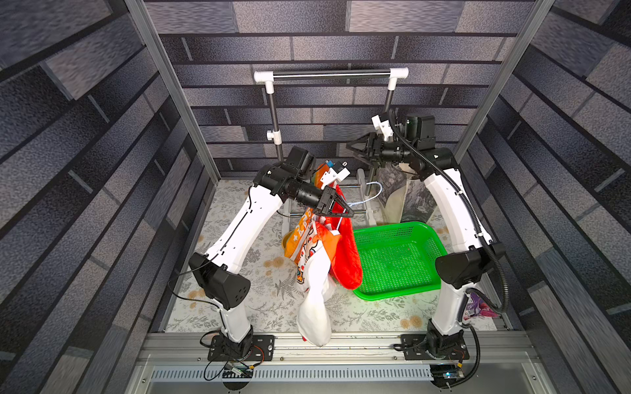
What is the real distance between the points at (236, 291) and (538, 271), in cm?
87.9
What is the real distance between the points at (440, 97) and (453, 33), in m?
0.22
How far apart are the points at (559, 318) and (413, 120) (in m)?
0.70
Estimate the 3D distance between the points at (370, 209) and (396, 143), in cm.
47.3
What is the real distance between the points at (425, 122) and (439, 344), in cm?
59.8
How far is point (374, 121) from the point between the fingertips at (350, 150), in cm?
10.5
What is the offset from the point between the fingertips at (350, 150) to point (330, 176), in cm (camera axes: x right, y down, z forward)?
-6.3, 8.6, -8.3
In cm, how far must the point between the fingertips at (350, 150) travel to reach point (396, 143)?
13.6
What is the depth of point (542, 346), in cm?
72.8
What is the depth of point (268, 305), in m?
0.84
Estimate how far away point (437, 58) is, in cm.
84.2
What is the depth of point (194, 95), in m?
0.93
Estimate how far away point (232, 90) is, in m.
0.92
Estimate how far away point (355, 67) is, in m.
0.87
